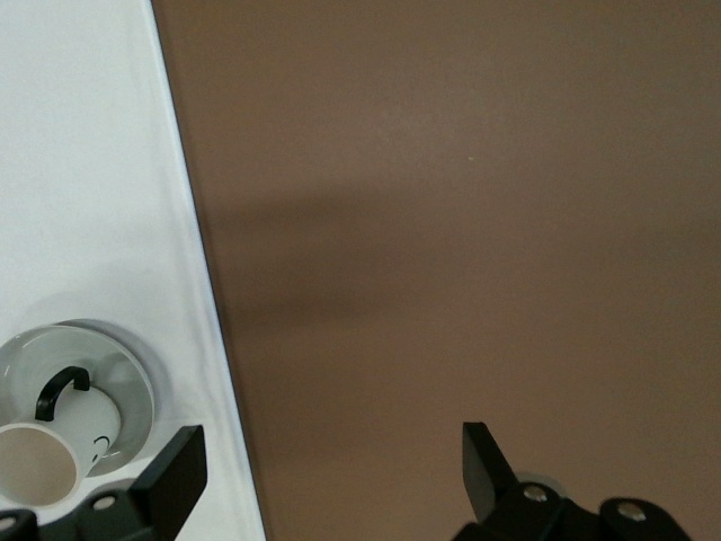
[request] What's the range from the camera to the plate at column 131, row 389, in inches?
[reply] ~19.1 inches.
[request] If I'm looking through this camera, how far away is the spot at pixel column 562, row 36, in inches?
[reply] ~16.1 inches.
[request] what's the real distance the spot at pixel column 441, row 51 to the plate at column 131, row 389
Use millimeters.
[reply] ~484 millimeters.
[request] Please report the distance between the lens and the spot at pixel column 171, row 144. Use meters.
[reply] ~0.433 meters.
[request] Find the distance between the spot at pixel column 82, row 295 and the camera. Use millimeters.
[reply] ~469 millimeters.
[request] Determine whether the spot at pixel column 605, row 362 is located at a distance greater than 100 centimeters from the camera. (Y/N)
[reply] N.
